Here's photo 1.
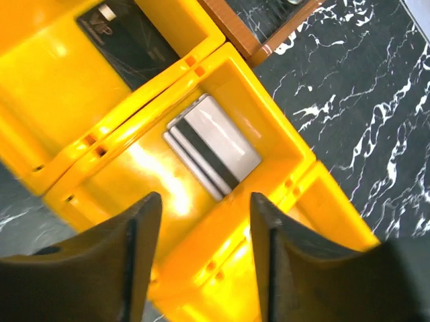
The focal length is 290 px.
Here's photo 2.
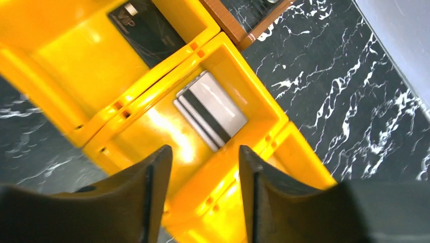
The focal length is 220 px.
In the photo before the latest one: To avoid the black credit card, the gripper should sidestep right.
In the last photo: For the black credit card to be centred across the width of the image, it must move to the right.
